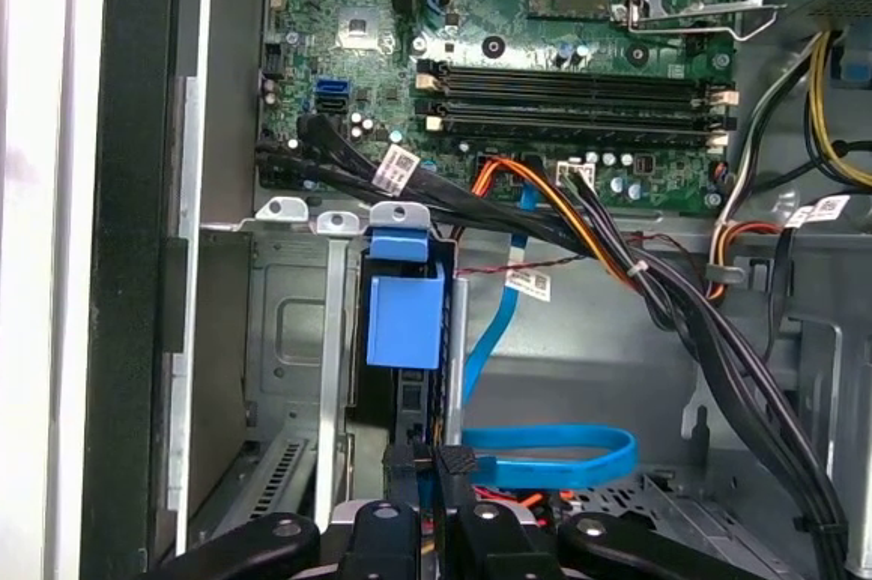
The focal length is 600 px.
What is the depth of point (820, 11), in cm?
27.4
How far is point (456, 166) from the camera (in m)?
0.311
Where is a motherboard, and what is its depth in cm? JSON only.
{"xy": [448, 11], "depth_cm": 31.4}
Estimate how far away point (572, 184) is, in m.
0.283
